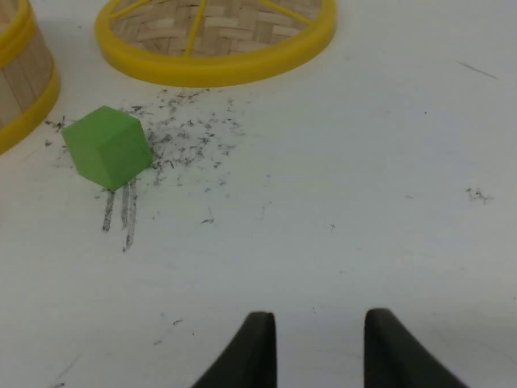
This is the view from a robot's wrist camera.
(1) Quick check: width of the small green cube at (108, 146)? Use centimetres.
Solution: 5.0 cm
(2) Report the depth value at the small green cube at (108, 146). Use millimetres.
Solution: 313 mm
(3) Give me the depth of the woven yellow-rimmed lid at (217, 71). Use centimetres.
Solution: 40.3 cm
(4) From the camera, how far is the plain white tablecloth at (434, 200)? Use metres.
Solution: 0.314 m
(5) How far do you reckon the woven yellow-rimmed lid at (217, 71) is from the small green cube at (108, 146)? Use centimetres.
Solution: 12.6 cm
